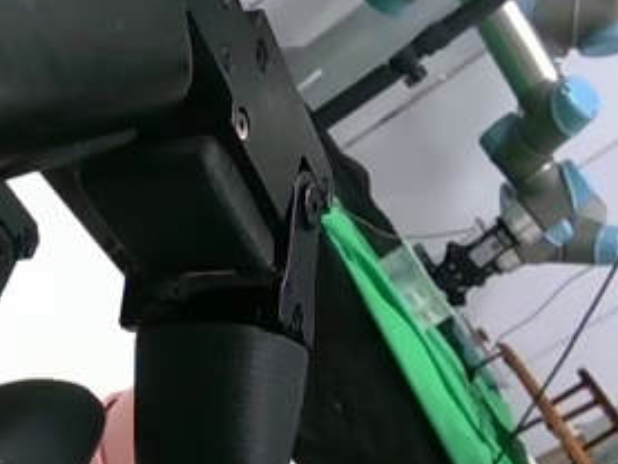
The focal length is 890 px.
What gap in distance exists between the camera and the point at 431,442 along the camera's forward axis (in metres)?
1.076

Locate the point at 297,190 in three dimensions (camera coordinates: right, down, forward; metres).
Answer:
(-0.002, -0.006, 0.134)

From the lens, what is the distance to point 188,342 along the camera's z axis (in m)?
0.127

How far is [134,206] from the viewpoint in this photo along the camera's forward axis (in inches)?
4.87

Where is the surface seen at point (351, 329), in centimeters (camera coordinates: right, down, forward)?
(4.8, 11.3, 103.2)

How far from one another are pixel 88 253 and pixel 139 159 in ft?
1.530

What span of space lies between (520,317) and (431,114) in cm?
58.5

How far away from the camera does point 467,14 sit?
1.137 m

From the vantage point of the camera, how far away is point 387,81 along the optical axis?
1128 millimetres

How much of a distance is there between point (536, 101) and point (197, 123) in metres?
1.932

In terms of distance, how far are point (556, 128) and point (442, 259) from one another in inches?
19.08

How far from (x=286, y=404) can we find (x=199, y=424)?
1.4cm

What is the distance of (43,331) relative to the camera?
43.1 cm

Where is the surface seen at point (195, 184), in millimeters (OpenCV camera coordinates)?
(-15, -6, 119)

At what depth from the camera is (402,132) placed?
2.451m

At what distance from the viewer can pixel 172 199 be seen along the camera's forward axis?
0.122 m

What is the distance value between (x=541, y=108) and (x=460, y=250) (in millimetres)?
488

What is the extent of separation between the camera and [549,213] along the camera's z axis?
2052 millimetres
